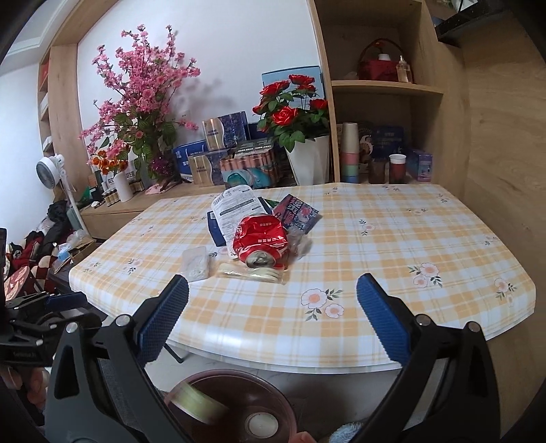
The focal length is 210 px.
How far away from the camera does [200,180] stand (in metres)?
1.020

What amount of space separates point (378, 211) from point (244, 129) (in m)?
0.682

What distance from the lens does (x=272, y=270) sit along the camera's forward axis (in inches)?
13.51

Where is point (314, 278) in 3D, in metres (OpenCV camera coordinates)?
(0.068, 0.099, 0.333)

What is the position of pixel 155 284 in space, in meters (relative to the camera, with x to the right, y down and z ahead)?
(-0.240, 0.134, 0.365)

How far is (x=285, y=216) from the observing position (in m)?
0.464

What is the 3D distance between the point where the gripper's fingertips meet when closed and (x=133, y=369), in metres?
0.100

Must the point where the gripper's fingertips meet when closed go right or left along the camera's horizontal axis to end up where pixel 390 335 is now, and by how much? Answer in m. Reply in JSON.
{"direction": "right", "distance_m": 0.048}

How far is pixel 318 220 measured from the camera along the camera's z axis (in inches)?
19.61

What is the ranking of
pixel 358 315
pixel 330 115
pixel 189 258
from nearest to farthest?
pixel 358 315, pixel 189 258, pixel 330 115

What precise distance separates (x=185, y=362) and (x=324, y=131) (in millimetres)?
1019

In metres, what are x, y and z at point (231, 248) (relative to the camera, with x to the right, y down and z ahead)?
(-0.083, 0.060, 0.409)

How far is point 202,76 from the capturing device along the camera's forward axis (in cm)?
93.0

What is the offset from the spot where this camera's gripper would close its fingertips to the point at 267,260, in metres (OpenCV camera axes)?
(-0.012, 0.034, 0.217)

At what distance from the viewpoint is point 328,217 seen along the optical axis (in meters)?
0.506

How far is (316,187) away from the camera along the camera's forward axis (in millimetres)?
696

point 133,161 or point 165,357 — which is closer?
point 165,357

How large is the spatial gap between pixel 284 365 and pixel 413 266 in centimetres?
26.6

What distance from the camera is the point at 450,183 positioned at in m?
0.563

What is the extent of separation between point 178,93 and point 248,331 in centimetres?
128.8

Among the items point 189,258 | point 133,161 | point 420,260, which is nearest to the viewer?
point 420,260

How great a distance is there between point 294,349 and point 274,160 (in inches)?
27.62

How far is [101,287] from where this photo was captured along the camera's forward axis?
1.170 feet

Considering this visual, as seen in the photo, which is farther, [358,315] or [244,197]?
[244,197]

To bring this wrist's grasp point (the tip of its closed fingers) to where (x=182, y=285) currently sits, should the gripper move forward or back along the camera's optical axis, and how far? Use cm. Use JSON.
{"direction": "back", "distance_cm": 2.8}

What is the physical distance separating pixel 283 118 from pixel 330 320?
0.550 m

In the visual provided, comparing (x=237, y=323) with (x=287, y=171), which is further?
(x=287, y=171)
